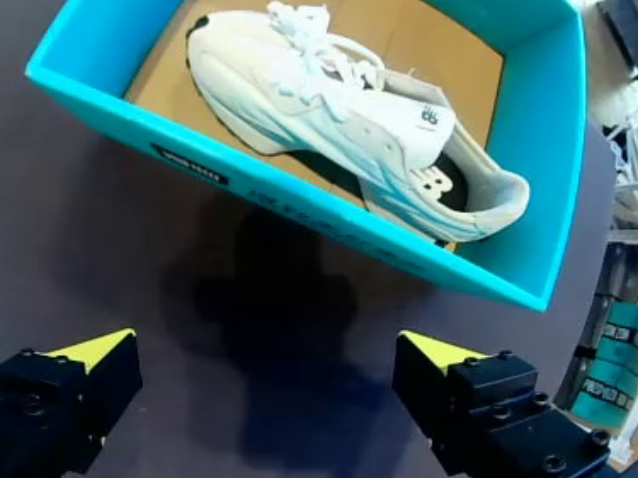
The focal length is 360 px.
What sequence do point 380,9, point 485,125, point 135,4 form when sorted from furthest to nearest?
point 485,125 > point 380,9 > point 135,4

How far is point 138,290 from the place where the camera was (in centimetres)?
28.3

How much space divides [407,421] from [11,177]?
0.482 m

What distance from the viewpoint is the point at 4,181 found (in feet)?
0.795

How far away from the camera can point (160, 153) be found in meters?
0.234

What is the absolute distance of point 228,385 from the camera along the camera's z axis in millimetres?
306

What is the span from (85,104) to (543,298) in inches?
12.67

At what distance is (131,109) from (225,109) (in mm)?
116

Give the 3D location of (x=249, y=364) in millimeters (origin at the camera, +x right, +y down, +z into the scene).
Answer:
(-61, 116, 310)

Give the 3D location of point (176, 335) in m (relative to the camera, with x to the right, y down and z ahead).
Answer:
(-0.124, 0.089, 0.293)

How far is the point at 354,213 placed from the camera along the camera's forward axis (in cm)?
18.2

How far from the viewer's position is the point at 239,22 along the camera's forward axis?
0.757 ft

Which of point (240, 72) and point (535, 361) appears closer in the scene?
point (240, 72)

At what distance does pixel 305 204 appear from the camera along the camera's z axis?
0.198 metres

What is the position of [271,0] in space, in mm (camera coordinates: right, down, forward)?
(-40, -234, 296)

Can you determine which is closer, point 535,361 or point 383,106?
point 383,106

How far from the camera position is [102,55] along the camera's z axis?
0.645ft

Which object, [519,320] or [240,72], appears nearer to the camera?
[240,72]

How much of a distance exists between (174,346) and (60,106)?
251 millimetres

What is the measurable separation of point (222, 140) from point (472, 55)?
30.4 centimetres

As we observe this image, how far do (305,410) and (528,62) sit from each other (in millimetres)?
437

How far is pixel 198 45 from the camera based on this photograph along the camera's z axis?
0.231m

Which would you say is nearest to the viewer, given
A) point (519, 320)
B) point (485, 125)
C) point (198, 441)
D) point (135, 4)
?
point (135, 4)
